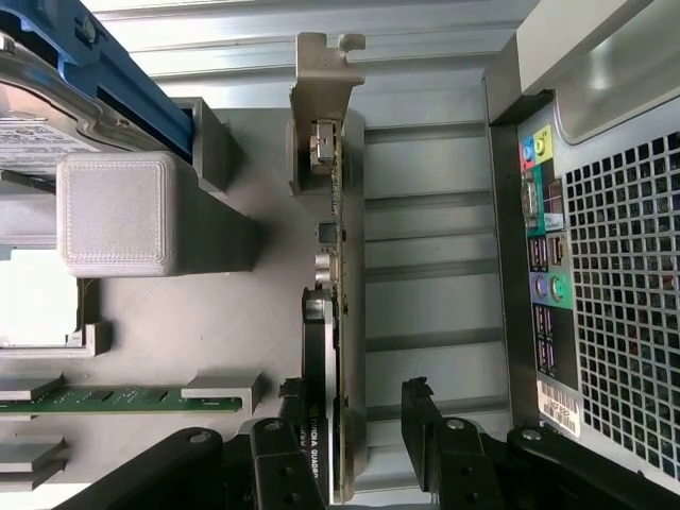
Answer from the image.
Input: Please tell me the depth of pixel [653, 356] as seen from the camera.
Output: 14.0 cm
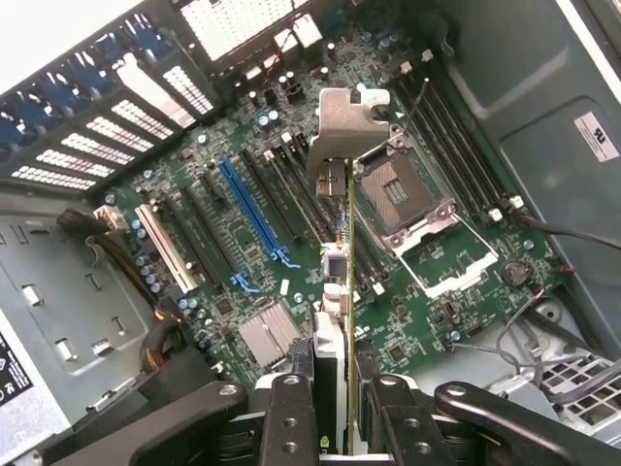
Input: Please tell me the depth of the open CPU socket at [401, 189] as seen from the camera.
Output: 33.2 cm
